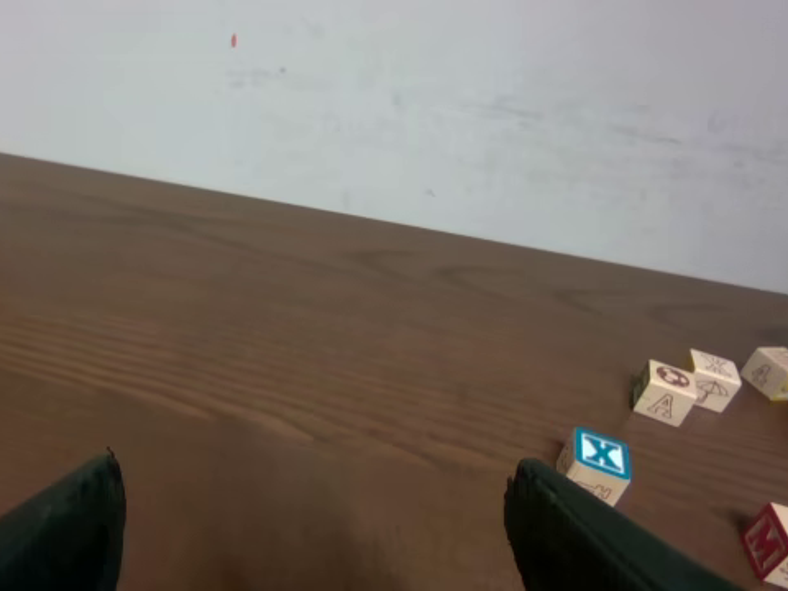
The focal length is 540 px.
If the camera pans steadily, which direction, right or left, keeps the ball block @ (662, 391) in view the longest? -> right
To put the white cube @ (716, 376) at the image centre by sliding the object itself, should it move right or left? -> left
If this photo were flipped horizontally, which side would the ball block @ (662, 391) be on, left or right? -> left
